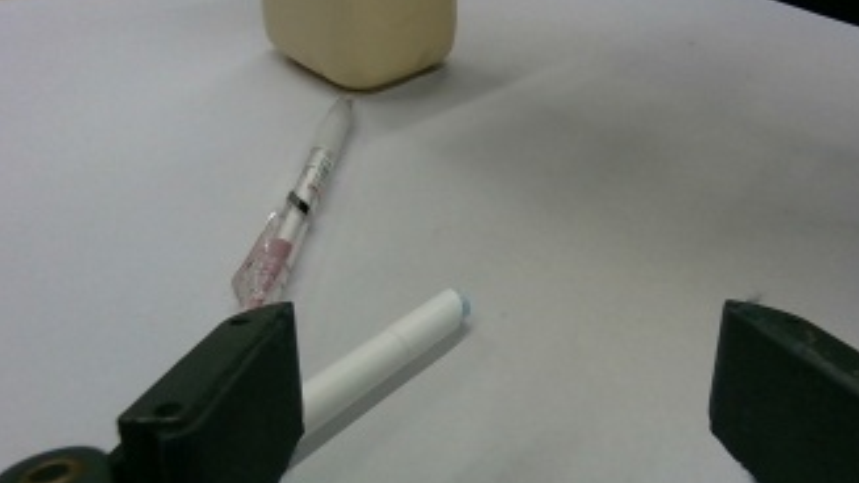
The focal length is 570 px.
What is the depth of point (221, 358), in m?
0.08
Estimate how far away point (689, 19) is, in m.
0.43
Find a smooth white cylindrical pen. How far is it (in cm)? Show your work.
Location: (413, 334)
Edges: (366, 341), (391, 375)
Size in the image = sqrt((391 - 366)^2 + (375 - 341)^2) = 42 px
Actual size ≈ 1.2 cm
Distance from the camera = focal length * actual size / size in the image = 570 * 1.2 / 42 = 16.3 cm
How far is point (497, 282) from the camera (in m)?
0.21
